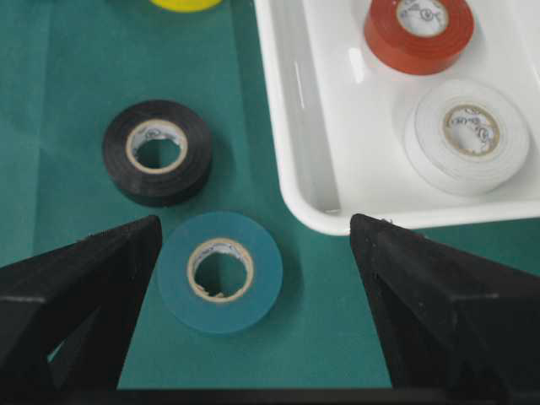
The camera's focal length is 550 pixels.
Let me know the depth of pixel (x=151, y=250).
[a] 56.8 cm
[b] 28.8 cm
[c] 7.4 cm
[d] 14.6 cm
[d]
Estimate how far from the lens pixel (x=188, y=108) is.
[a] 34.3 cm
[b] 68.6 cm
[a]
What depth does the camera see pixel (x=127, y=40) at?
[a] 140.3 cm
[b] 90.6 cm
[c] 58.5 cm
[d] 37.8 cm
[d]
Is pixel (x=491, y=61) nearer the camera than pixel (x=300, y=369) is?
[a] No
[b] Yes
[a]
Let me know the depth of pixel (x=116, y=195).
[a] 17.5 cm
[b] 123.4 cm
[c] 33.6 cm
[d] 64.4 cm
[c]
Could you estimate how far pixel (x=538, y=25) is from the camera?
[a] 39.6 cm
[b] 17.1 cm
[c] 26.0 cm
[d] 11.2 cm
[a]
Distance from pixel (x=188, y=108) to pixel (x=300, y=369)?
[a] 17.2 cm
[b] 37.5 cm
[a]
Tell me how far it is between pixel (x=116, y=195) and pixel (x=127, y=40).
[a] 22.0 cm
[b] 11.6 cm
[b]
